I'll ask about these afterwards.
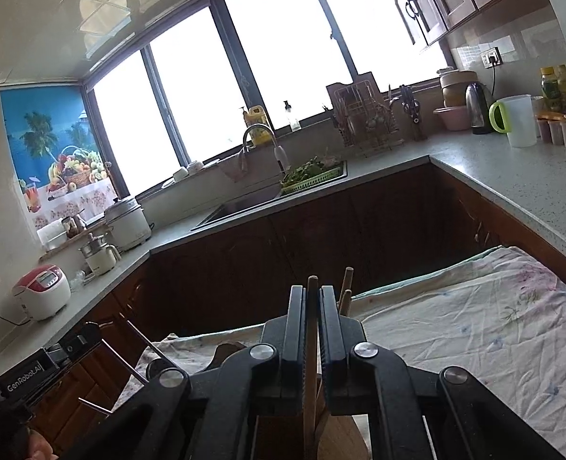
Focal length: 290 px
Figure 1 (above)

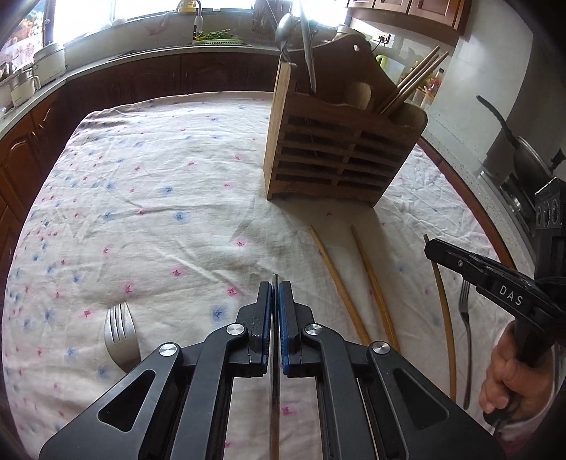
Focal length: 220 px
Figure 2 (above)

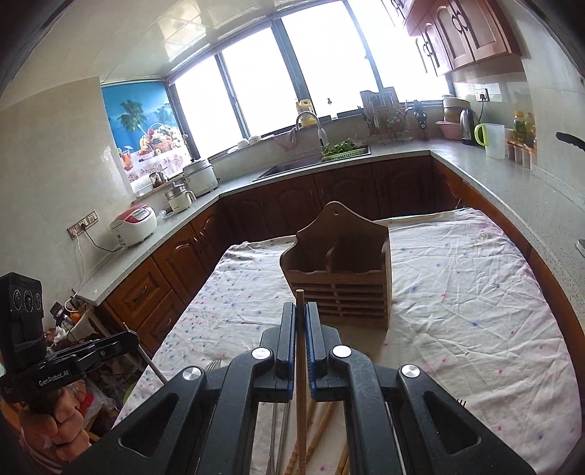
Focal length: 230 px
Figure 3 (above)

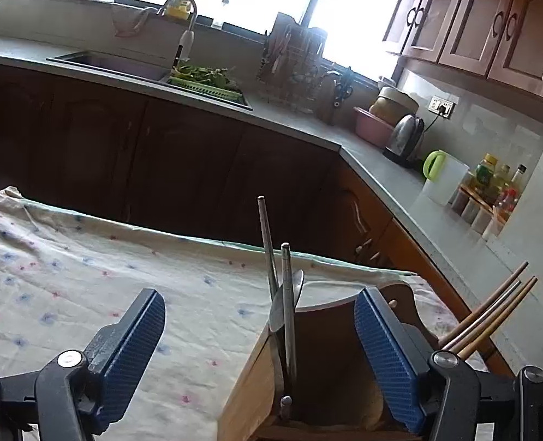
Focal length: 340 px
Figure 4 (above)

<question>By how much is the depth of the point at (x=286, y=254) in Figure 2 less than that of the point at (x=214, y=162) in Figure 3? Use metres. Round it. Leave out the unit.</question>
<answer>1.8</answer>
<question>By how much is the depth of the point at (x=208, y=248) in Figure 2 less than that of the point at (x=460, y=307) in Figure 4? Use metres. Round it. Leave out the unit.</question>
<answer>0.4</answer>
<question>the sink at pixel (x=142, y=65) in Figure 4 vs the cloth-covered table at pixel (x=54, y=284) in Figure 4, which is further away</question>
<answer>sink</answer>
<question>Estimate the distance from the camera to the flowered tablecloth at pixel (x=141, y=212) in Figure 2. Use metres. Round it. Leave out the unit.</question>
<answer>0.2</answer>
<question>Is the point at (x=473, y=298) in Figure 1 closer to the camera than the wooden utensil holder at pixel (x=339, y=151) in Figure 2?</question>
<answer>No.</answer>
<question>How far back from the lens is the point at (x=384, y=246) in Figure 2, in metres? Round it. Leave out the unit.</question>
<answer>0.2</answer>
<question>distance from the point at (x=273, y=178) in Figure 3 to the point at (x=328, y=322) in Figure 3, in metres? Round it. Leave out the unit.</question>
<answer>1.2</answer>
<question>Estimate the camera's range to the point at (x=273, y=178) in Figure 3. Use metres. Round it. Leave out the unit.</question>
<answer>1.4</answer>
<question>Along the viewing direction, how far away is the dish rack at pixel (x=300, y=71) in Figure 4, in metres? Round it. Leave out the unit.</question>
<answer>1.4</answer>
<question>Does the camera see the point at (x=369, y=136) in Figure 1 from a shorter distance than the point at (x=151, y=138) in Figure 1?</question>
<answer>Yes.</answer>
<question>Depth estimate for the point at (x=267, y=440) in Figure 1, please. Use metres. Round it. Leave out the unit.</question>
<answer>0.2</answer>
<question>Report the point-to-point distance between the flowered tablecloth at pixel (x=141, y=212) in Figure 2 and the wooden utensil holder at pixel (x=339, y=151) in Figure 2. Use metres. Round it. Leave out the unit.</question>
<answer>0.2</answer>
